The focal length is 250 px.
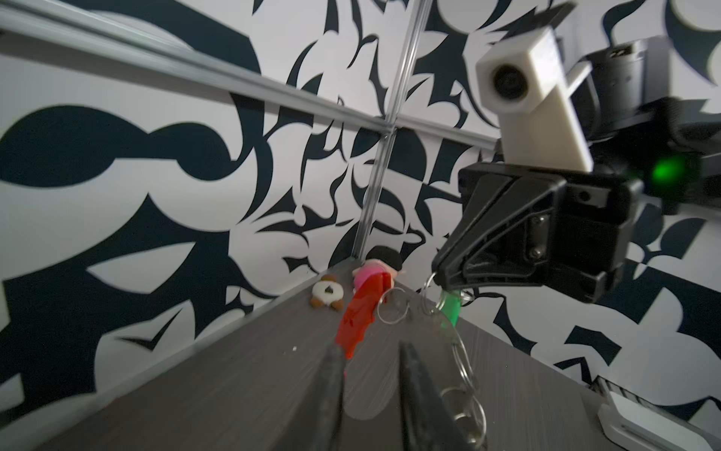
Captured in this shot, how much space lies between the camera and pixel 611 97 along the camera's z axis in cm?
17.1

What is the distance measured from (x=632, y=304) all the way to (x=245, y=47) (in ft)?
3.05

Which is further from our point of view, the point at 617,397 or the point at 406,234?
the point at 406,234

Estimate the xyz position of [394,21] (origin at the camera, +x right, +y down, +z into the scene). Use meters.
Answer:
(0.062, -0.461, 0.639)

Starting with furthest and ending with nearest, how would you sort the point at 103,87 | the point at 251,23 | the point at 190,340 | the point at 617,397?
the point at 617,397
the point at 190,340
the point at 251,23
the point at 103,87

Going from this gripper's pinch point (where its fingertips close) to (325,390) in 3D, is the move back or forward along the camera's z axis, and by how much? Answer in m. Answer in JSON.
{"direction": "back", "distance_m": 0.023}

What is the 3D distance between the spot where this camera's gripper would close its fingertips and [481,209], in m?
0.10

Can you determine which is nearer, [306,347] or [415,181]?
[306,347]

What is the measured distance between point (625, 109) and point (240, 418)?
0.52 metres

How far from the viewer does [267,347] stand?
1.518ft

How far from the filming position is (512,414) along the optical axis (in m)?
0.48

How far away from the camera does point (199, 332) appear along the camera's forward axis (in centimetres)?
45.5

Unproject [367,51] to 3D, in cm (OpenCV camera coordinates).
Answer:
(-0.6, -36.1, 59.2)

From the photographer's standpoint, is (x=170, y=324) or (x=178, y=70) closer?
(x=178, y=70)

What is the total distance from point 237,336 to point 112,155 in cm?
33.0

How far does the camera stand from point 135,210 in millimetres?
319

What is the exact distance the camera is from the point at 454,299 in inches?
5.57

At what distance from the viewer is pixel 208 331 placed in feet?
1.54

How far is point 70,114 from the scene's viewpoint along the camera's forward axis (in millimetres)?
246

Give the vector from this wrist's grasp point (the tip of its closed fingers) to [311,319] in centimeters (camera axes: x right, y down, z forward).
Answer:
(-12.7, 16.2, 46.0)

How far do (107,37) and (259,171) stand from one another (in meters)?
0.24

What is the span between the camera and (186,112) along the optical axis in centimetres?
32.8

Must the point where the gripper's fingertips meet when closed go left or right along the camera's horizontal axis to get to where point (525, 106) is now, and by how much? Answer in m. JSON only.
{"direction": "right", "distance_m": 0.085}

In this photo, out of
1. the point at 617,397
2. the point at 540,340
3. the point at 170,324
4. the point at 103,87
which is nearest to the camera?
the point at 103,87

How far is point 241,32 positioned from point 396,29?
1.491ft

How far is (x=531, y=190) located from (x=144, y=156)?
1.332 feet

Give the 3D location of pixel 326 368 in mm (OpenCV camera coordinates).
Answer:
(-14, 45, 80)
